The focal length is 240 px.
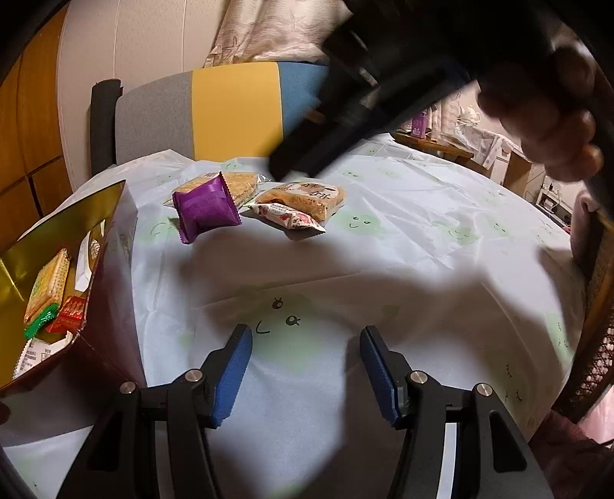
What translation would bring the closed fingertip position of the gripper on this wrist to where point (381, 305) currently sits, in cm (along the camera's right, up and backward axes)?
(5.1, 1.0, -1.8)

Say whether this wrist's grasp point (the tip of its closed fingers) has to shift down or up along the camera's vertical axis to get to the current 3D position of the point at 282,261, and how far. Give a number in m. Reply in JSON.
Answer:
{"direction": "up", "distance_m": 0.039}

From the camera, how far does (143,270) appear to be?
166mm

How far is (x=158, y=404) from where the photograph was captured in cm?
6.0

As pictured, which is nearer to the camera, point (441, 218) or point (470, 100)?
point (441, 218)

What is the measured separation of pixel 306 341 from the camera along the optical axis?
0.411ft

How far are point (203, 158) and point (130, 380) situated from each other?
3.226ft

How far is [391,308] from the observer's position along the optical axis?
0.147 m

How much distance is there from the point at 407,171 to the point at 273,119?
68.5cm

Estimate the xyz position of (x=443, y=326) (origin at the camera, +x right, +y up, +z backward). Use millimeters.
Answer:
(92, -39, -133)

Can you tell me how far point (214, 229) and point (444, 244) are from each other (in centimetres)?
23.7

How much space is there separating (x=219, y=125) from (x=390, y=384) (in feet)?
3.391

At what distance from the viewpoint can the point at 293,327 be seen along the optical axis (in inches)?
5.22

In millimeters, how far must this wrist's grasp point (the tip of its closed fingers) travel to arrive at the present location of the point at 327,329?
14

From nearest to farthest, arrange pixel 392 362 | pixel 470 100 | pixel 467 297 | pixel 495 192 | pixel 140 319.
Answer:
pixel 392 362 < pixel 140 319 < pixel 467 297 < pixel 495 192 < pixel 470 100

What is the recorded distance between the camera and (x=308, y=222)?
0.691 ft

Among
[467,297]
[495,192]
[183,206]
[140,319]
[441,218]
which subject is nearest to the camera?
[140,319]

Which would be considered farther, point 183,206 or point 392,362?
point 183,206

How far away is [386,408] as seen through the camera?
70 millimetres

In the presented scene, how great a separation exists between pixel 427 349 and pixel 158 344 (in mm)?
159

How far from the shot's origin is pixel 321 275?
17.0 cm

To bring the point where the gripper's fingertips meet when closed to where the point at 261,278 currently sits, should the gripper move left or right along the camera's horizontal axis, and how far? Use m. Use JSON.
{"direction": "left", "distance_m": 0.030}

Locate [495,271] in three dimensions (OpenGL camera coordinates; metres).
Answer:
(0.195, -0.004, -0.183)

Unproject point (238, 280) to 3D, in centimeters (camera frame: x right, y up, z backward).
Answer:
(-4.7, -0.9, -16.2)

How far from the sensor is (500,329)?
12.8cm

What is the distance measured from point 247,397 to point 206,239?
151 millimetres

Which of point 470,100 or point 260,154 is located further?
point 470,100
